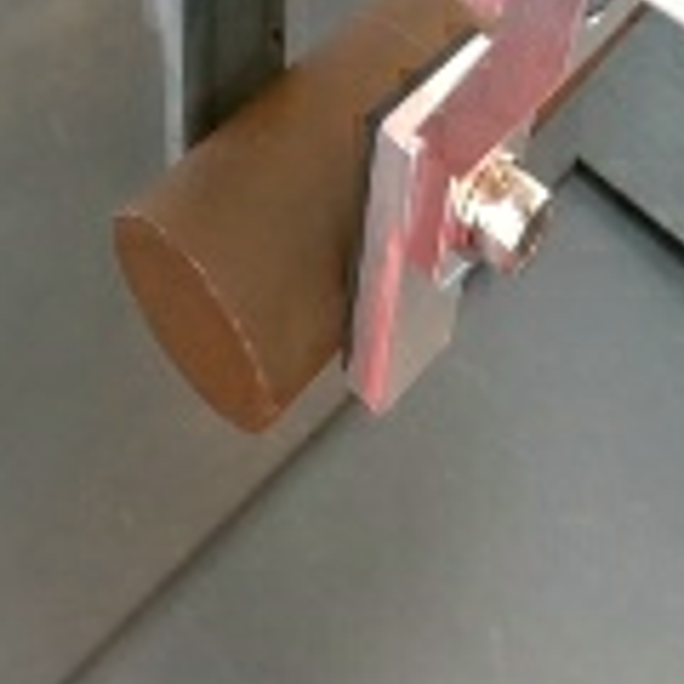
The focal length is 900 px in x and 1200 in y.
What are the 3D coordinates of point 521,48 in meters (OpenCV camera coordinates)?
(0.021, -0.026, 0.111)

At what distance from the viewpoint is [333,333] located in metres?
0.14

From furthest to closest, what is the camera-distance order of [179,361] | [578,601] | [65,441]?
[578,601], [65,441], [179,361]

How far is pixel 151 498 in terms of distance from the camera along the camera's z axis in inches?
12.05

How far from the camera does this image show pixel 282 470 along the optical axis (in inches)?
13.64

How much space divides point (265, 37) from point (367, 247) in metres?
0.04

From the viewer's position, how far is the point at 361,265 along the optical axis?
134 mm

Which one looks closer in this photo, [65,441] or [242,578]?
[65,441]

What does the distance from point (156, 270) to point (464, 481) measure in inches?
9.19

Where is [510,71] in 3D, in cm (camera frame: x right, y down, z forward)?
(2.0, -2.5, 11.4)

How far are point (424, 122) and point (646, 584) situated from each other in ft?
0.86

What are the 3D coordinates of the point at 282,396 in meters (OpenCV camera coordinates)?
(-0.009, 0.006, 0.137)

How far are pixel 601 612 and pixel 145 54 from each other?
22.0 centimetres

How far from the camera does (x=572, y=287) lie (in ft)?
1.35

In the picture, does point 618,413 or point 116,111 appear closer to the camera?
point 116,111

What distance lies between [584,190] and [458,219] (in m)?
0.34

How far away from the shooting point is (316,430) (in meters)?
0.35

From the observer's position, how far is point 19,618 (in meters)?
0.28

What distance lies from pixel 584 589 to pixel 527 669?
0.116 feet

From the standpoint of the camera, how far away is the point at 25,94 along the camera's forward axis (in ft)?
0.91

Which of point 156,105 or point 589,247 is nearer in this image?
point 156,105

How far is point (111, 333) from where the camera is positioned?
29.6 centimetres

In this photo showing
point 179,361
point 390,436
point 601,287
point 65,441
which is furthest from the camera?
point 601,287
